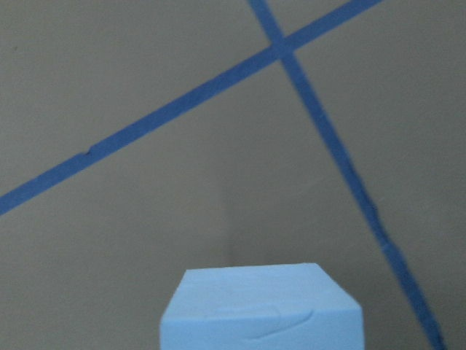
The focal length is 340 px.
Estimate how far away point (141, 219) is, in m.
0.196
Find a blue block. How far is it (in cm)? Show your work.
Location: (274, 306)
Edge pixels: (167, 306), (360, 306)
Apparent size = 360 - 167 = 193 px
Physical size ≈ 6.6 cm
Distance from the camera = focal length × physical size / apparent size = 340 × 6.6 / 193 = 11.6 cm
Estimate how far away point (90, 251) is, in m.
0.196
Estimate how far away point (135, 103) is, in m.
0.200
